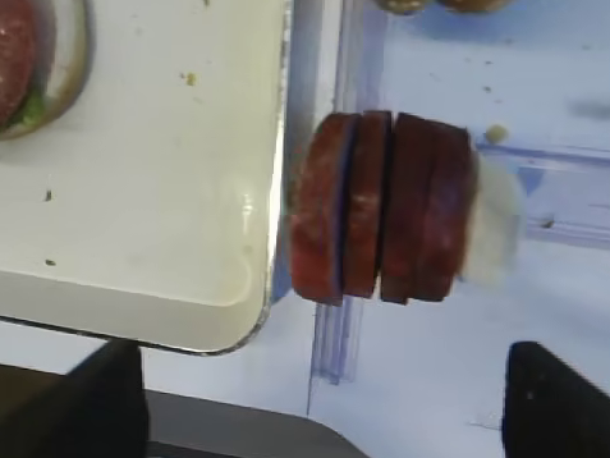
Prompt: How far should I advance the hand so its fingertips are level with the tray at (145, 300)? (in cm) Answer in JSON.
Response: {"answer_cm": 14.0}

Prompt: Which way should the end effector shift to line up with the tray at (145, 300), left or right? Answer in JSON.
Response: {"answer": "left"}

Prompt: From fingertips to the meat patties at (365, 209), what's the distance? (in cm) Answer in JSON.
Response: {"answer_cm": 7.3}

